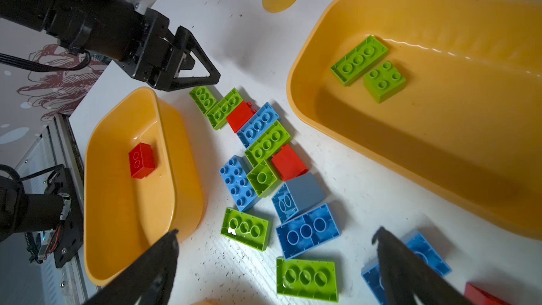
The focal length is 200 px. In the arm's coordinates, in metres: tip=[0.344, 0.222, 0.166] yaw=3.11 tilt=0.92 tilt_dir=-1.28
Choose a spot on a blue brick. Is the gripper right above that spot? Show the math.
Blue brick: at (300, 194)
Going straight down, the gripper lands at: (326, 226)
Error right in the picture ≈ -0.022 m
Error up in the picture ≈ 0.029 m
Picture right, in the arm's axes = (cos(yaw), sin(yaw)) = (cos(3.11), sin(3.11)) = (-1.000, 0.032)
Picture up, in the arm's axes = (-sin(yaw), cos(yaw)) = (-0.032, -1.000)
Move = error right · picture right + error up · picture up = -0.022 · (-1.000, 0.032) + 0.029 · (-0.032, -1.000) = (0.021, -0.030) m
Goal = tip + move = (0.344, 0.222) + (0.021, -0.030) = (0.365, 0.192) m
Distance to move = √(0.021² + (-0.030)²) = 0.037 m
Lined up (within 0.02 m)? 0.037 ≥ 0.02, so no
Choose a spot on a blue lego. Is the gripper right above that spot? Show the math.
Blue lego: at (311, 229)
Going straight down, the gripper lands at: (326, 226)
Error right in the picture ≈ -0.014 m
Error up in the picture ≈ -0.002 m
Picture right, in the arm's axes = (cos(yaw), sin(yaw)) = (cos(3.11), sin(3.11)) = (-1.000, 0.032)
Picture up, in the arm's axes = (-sin(yaw), cos(yaw)) = (-0.032, -1.000)
Move = error right · picture right + error up · picture up = -0.014 · (-1.000, 0.032) + (-0.002) · (-0.032, -1.000) = (0.014, 0.002) m
Goal = tip + move = (0.344, 0.222) + (0.014, 0.002) = (0.358, 0.224) m
Distance to move = √(0.014² + 0.002²) = 0.014 m
Lined up (within 0.02 m)? 0.014 < 0.02, so yes
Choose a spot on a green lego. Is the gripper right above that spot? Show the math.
Green lego: at (371, 50)
Going straight down, the gripper lands at: (326, 226)
Error right in the picture ≈ 0.075 m
Error up in the picture ≈ 0.187 m
Picture right, in the arm's axes = (cos(yaw), sin(yaw)) = (cos(3.11), sin(3.11)) = (-1.000, 0.032)
Picture up, in the arm's axes = (-sin(yaw), cos(yaw)) = (-0.032, -1.000)
Move = error right · picture right + error up · picture up = 0.075 · (-1.000, 0.032) + 0.187 · (-0.032, -1.000) = (-0.081, -0.185) m
Goal = tip + move = (0.344, 0.222) + (-0.081, -0.185) = (0.263, 0.037) m
Distance to move = √((-0.081)² + (-0.185)²) = 0.202 m
Lined up (within 0.02 m)? 0.202 ≥ 0.02, so no
